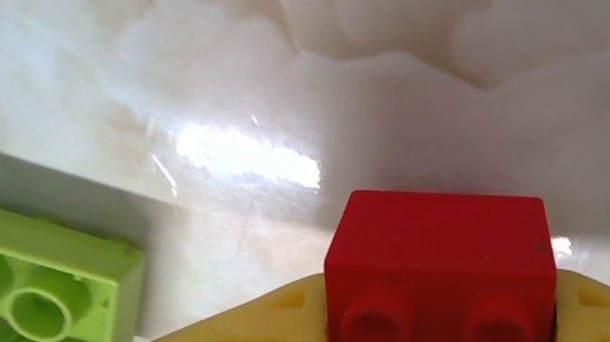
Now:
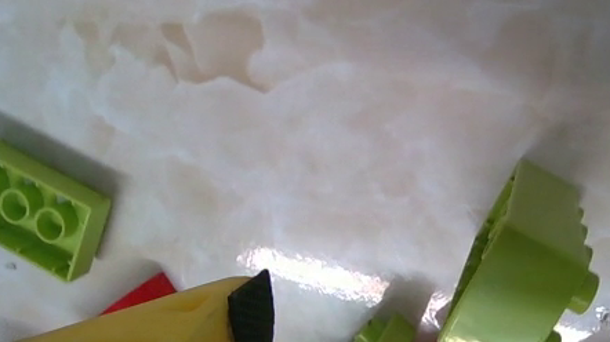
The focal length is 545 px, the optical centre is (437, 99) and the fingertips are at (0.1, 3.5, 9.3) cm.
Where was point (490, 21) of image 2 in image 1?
out of view
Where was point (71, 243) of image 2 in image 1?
[88, 329]
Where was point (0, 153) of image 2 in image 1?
out of view
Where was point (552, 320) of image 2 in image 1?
out of view
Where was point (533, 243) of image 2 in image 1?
out of view
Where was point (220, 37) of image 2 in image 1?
out of view
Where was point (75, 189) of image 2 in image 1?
[74, 250]
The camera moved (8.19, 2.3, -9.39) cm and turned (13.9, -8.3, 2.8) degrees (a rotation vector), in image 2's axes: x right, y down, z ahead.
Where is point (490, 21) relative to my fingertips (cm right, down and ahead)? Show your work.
Same point in image 1: out of view, so can't triangulate
Estimated depth ≈ 16.9 cm
Right of the camera = (x − centre x) × depth ÷ focal length = (490 − 437) × 16.9 ÷ 545 = 1.6 cm
Down from the camera = (y − centre y) × depth ÷ focal length = (21 − 99) × 16.9 ÷ 545 = -2.4 cm
From the fingertips = (right, down, depth) − fingertips = (1.6, -2.4, 16.9) − (0.1, 3.5, 9.3) = (1.5, -5.9, 7.6) cm
Between the fingers? no
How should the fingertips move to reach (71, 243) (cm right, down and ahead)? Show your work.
Same point in image 1: (88, 329)
Lens distortion: small
Without the rotation = (88, 329) rotated by (-13.9, 8.3, -2.8) degrees = (165, 495)
Parallax in y = 495 − 243 = 252 px
Pixels from centre = 495 − 99 = 396 px
Depth = (focal length × move down − pixels from centre × move ahead) ÷ parallax = (545 × 2.3 − 396 × (-9.39)) ÷ 252 = (1253.5 − (-3718.44)) ÷ 252 = 4971.94 ÷ 252 = 19.7 cm
Right of the camera ≈ -13.5 cm
Down from the camera ≈ 5.3 cm
From the fingertips = (right, down, depth) − fingertips = (-13.5, 5.3, 19.7) − (0.1, 3.5, 9.3) = (-13.6, 1.8, 10.4) cm
Between the fingers? no
